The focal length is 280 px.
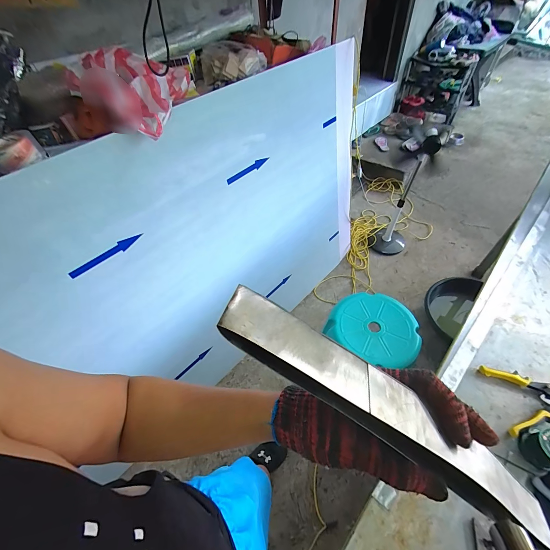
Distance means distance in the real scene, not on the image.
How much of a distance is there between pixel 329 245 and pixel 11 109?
149.4 centimetres

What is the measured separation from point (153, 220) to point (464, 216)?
2.31 m

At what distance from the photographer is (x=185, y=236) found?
1016 mm

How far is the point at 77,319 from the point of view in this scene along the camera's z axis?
79.9cm

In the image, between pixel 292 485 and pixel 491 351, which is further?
pixel 292 485

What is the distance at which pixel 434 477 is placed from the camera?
19.6 centimetres

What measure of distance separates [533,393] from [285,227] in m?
1.04

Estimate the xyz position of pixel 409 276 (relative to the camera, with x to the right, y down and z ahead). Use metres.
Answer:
(0.915, 0.008, 1.888)

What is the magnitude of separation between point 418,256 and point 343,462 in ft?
6.69

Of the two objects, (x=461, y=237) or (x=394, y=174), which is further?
(x=394, y=174)

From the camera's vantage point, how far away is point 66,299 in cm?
77.4

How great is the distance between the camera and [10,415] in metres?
0.19

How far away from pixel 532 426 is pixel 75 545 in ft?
2.84

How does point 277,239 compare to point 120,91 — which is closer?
point 120,91

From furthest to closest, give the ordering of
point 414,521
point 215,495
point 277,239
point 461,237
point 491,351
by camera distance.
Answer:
point 461,237, point 277,239, point 491,351, point 414,521, point 215,495

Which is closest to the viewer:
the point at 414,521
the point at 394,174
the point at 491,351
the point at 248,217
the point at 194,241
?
the point at 414,521

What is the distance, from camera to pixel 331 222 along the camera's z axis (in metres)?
1.71

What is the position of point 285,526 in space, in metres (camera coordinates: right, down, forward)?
(0.042, 1.021, 1.124)

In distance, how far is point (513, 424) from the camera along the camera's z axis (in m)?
0.64

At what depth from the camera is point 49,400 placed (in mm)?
225

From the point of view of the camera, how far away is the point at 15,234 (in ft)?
2.23

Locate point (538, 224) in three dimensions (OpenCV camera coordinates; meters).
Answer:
(1.001, -0.192, 1.054)

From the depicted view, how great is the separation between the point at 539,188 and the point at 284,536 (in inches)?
70.82
